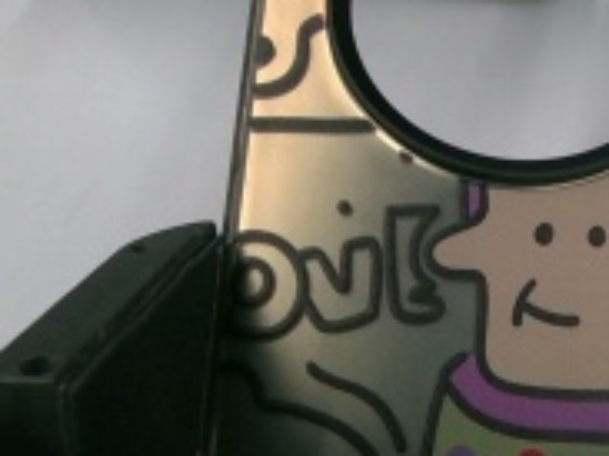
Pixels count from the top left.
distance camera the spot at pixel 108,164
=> roughly 313 mm
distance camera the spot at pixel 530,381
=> roughly 80 mm
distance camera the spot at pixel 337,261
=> roughly 89 mm
